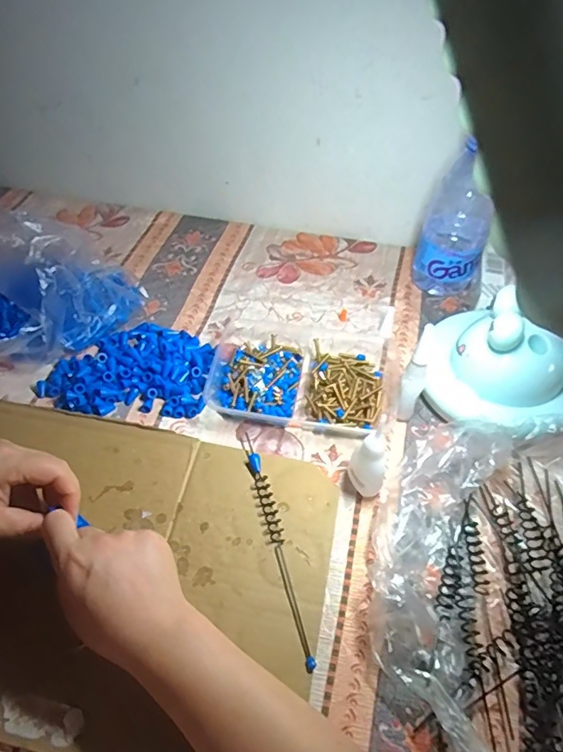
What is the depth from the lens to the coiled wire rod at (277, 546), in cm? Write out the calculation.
Edge pixels: (245, 431), (313, 673)
True size parallel to the image plane ~ 19.5 cm
Size in pixels = sqrt((313 - 245)**2 + (673 - 431)**2) = 251 px
Focal length ~ 520 px
Distance = focal length * true size / size in pixels = 520 * 19.5 / 251 = 40.4 cm
